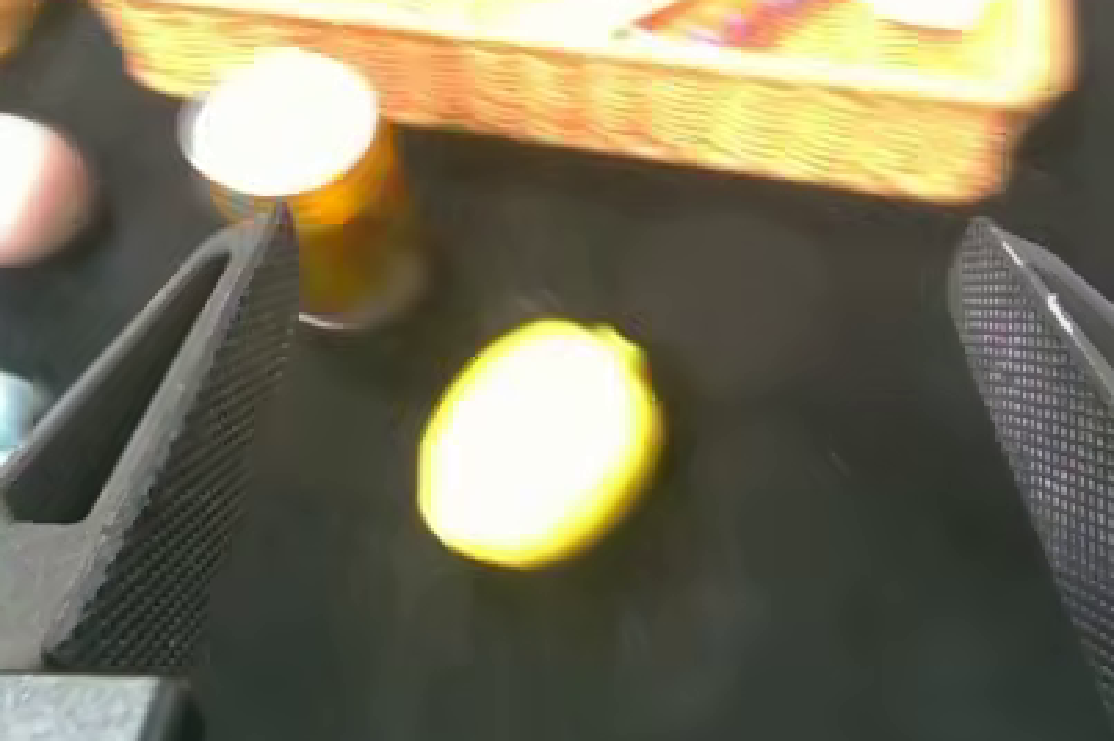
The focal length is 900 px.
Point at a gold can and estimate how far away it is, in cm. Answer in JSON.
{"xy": [291, 145], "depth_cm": 29.9}
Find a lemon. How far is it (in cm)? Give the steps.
Location: (543, 441)
Edge pixels: (464, 370), (614, 521)
Apparent size = sqrt((614 - 464)**2 + (521 - 370)**2) = 213 px
Actual size ~ 7.0 cm
Depth = focal length * actual size / apparent size = 900 * 7.0 / 213 = 29.6 cm
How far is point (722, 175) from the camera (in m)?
0.39
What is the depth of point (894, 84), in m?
0.33
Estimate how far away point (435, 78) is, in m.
0.38
